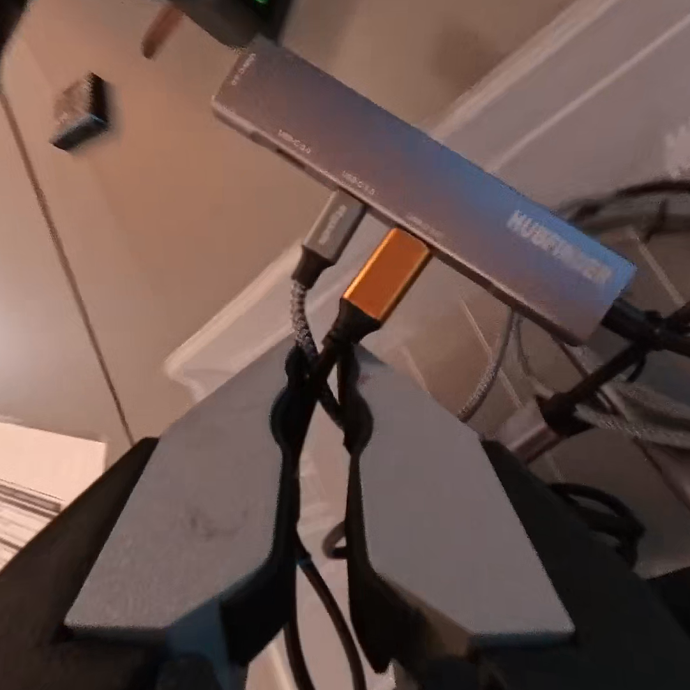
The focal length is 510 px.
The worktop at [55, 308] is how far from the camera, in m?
Around 0.417 m.

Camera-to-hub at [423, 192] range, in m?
Around 0.133 m.

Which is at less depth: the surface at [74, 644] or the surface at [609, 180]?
The surface at [74, 644].

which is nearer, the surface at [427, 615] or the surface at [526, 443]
The surface at [427, 615].

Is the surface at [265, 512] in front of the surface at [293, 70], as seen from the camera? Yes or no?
Yes.

